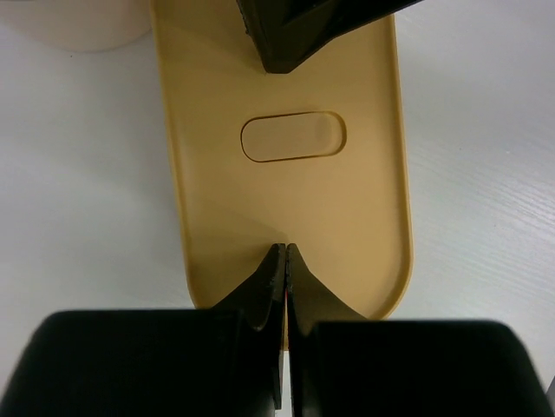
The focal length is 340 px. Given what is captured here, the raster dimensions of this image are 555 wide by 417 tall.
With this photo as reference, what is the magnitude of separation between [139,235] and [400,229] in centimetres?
13.6

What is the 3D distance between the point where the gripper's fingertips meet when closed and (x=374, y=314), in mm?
51

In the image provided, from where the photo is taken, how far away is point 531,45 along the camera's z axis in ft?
0.66

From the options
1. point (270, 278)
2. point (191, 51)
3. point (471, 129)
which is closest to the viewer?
point (270, 278)

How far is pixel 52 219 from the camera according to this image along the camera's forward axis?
0.18 m

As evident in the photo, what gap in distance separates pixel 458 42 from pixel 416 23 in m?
0.03

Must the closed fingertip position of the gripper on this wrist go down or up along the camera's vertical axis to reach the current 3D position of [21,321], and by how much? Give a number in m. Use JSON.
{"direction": "down", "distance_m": 0.042}

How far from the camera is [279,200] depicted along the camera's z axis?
14.6cm

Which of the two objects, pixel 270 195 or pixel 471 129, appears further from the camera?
pixel 471 129

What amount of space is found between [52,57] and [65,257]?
0.343 feet

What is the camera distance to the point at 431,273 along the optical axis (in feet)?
0.68

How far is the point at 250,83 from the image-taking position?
14.1cm

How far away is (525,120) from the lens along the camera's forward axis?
205mm

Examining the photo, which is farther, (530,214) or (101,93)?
(530,214)

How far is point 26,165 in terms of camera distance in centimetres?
17.6

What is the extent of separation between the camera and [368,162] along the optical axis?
14.8 centimetres

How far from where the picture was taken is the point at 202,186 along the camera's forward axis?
0.14m

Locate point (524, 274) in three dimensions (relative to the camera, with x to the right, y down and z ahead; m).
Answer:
(0.156, 0.042, 0.216)

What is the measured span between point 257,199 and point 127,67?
0.10m

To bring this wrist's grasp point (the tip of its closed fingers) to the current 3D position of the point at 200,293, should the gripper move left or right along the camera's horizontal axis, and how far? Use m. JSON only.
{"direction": "left", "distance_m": 0.036}

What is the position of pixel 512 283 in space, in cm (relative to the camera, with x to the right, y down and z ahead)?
(14.8, 4.8, 21.5)

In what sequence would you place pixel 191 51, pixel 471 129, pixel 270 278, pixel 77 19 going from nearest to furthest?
pixel 270 278 < pixel 191 51 < pixel 77 19 < pixel 471 129

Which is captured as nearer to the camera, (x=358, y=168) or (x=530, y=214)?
(x=358, y=168)

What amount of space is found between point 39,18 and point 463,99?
9.23 inches

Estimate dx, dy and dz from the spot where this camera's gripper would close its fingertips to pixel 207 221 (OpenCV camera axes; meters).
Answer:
(-0.033, -0.014, -0.005)

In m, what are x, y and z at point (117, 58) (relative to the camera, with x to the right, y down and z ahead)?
(-0.086, -0.079, 0.176)

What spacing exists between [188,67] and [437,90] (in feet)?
0.47
